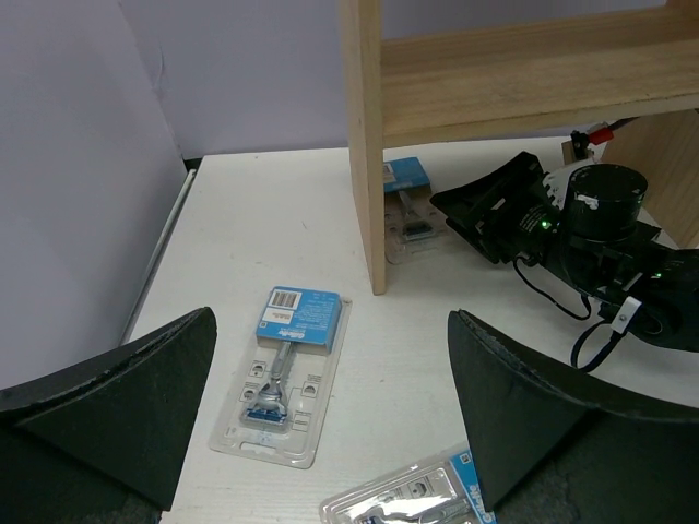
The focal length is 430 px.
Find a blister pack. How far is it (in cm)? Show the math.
Location: (273, 414)
Edge pixels: (259, 459), (302, 289)
Apparent size = sqrt((302 - 259)^2 + (459 - 289)^2) = 175 px
Real size: about 18.4 cm
Depth = focal length * real size / apparent size = 430 * 18.4 / 175 = 45.2 cm
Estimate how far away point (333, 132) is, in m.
0.712
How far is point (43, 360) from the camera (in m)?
0.427
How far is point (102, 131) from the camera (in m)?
0.527
